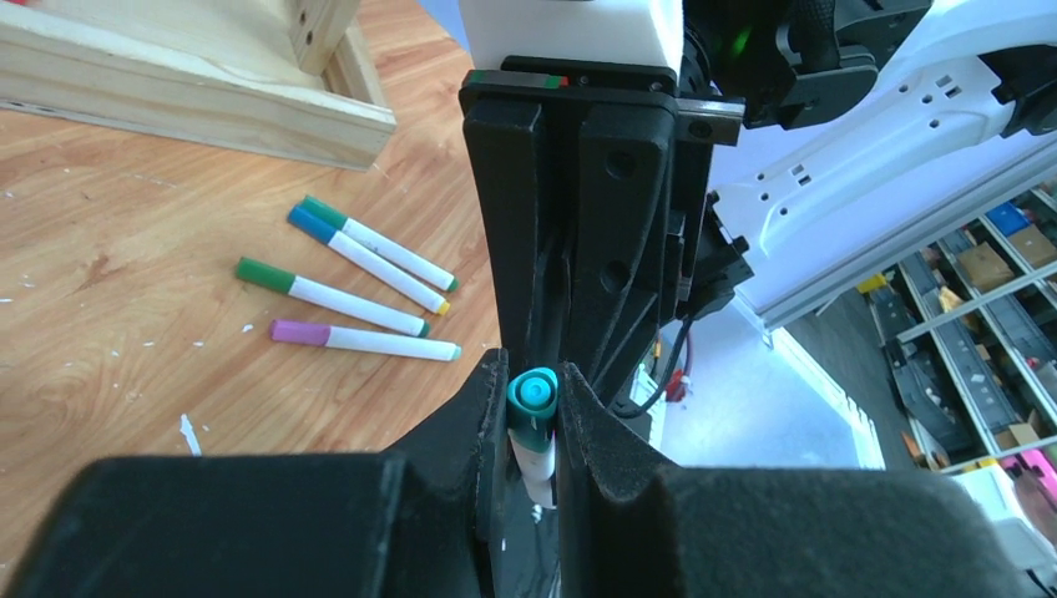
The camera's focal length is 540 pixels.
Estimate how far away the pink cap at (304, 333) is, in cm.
28.9
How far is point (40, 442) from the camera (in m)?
0.213
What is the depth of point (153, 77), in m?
0.288
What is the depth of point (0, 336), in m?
0.223
